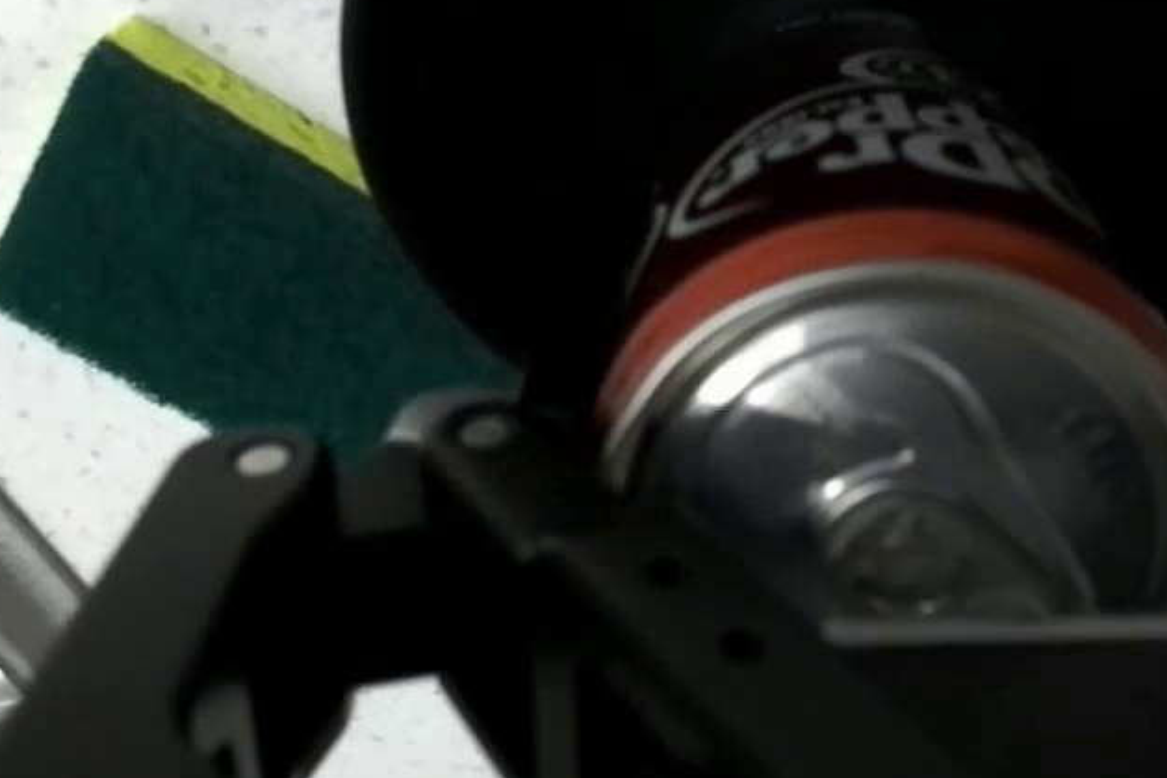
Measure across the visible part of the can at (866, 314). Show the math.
Physical size ≈ 5.1 cm
Endpoints: (629, 311), (1161, 319)
Apparent size = √((1161 − 629)² + (319 − 311)²) = 532 px
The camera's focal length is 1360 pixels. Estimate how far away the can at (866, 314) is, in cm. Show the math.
Distance from the camera = focal length × physical size / apparent size = 1360 × 5.1 / 532 = 13.0 cm
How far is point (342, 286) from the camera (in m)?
0.254
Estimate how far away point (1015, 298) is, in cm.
12.3
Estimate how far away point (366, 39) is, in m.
0.183
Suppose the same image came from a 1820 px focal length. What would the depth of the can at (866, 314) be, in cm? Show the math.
Distance from the camera = focal length × physical size / apparent size = 1820 × 5.1 / 532 = 17.4 cm
